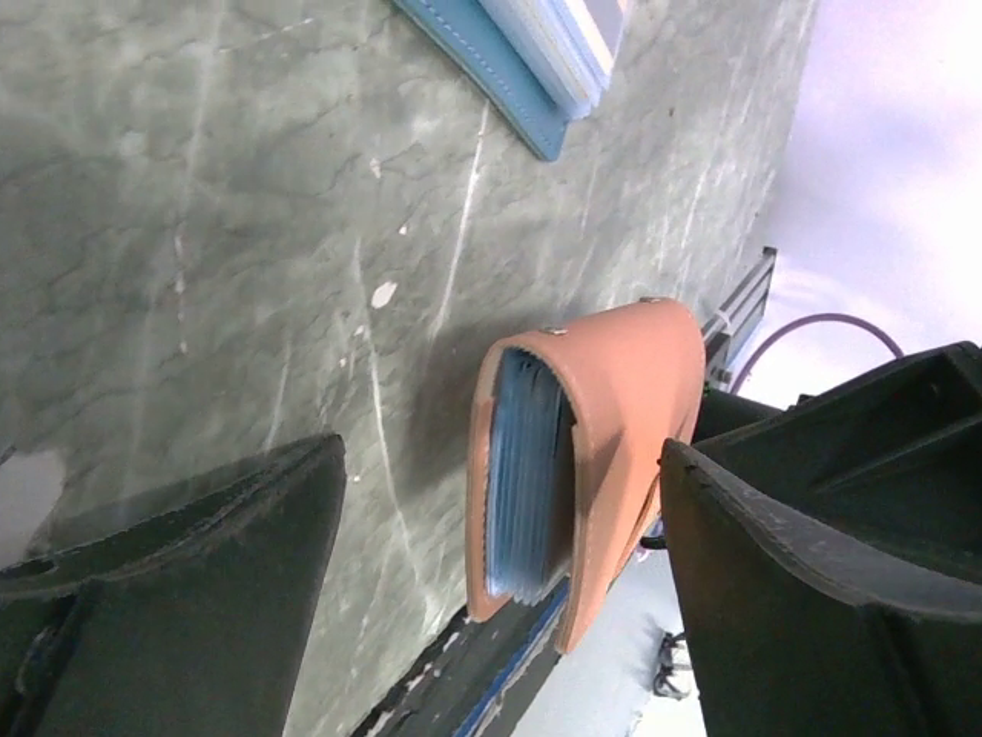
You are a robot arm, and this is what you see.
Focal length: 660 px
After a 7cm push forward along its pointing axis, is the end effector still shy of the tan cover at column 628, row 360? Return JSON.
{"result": false}
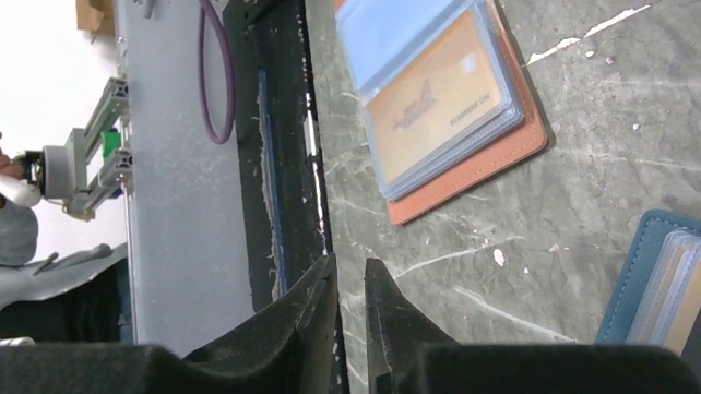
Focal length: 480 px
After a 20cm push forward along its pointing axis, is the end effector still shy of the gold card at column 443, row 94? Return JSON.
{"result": false}
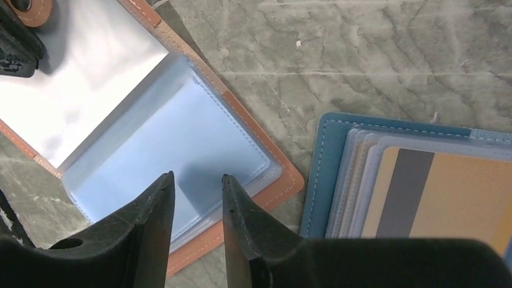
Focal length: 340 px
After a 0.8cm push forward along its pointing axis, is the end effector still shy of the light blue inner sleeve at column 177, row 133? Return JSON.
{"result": true}
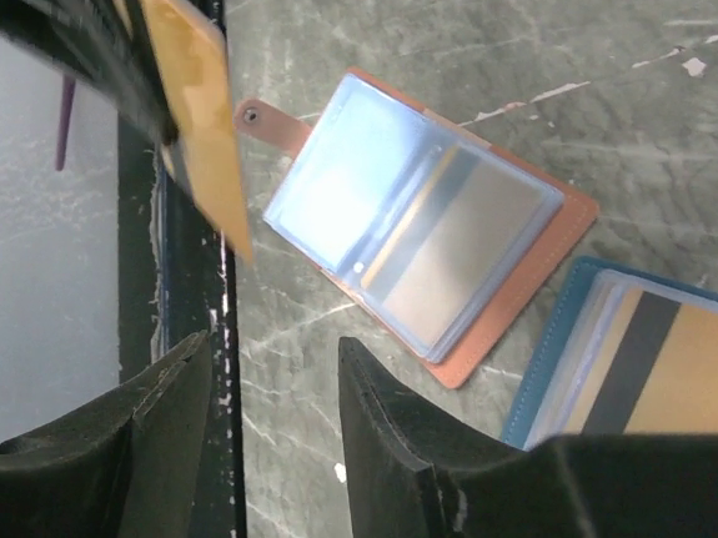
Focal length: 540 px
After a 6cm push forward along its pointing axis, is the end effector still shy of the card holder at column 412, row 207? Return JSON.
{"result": true}
